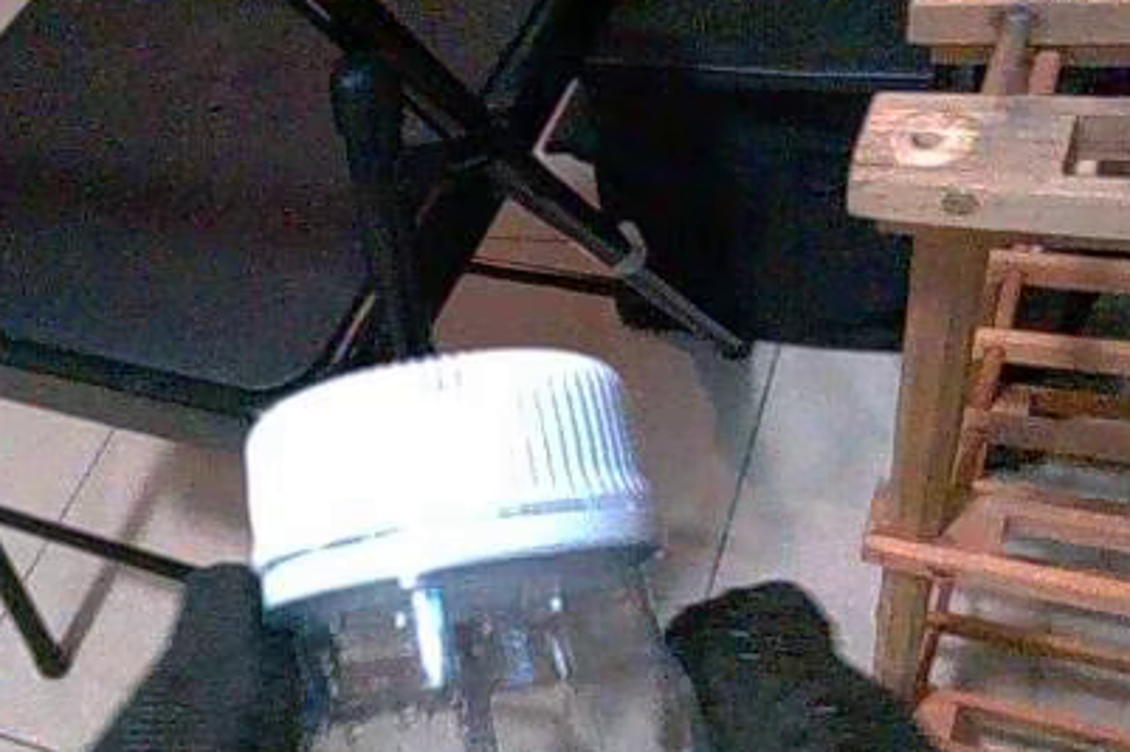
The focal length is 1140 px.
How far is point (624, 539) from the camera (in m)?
0.080
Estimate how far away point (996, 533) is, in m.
0.452
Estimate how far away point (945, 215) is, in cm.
29.2
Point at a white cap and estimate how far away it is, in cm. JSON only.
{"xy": [404, 471], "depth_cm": 7.5}
